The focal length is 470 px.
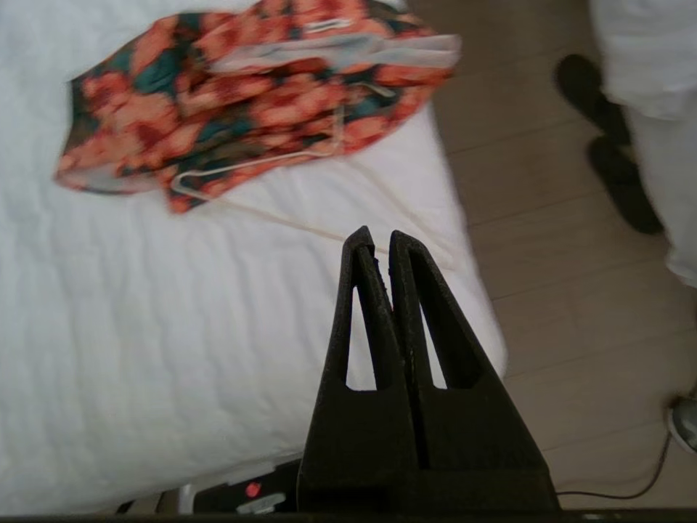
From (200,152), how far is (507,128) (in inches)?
35.05

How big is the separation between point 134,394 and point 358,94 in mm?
514

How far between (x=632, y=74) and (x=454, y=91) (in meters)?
0.51

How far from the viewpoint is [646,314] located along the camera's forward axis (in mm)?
1181

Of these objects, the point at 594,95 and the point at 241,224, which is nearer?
the point at 241,224

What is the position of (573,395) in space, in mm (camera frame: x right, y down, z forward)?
(568, 339, 1172)

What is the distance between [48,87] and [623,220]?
1.28 m

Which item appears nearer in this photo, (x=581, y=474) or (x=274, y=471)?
(x=274, y=471)

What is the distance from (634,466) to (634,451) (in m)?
0.04

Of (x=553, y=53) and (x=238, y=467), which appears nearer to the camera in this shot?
(x=238, y=467)

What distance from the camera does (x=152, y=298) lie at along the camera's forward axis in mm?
654

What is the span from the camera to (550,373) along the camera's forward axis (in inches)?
46.43

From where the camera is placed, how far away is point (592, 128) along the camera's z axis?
122.7 centimetres

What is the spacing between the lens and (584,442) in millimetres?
1160

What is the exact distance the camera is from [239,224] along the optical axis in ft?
2.15

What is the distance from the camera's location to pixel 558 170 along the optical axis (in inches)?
48.14

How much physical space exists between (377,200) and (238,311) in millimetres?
244

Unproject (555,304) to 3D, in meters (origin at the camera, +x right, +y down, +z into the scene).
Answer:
(0.530, 0.111, 1.195)

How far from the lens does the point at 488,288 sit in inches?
47.56

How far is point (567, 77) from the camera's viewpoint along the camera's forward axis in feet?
4.01

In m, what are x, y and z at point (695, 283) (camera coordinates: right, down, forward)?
(0.693, 0.044, 0.922)
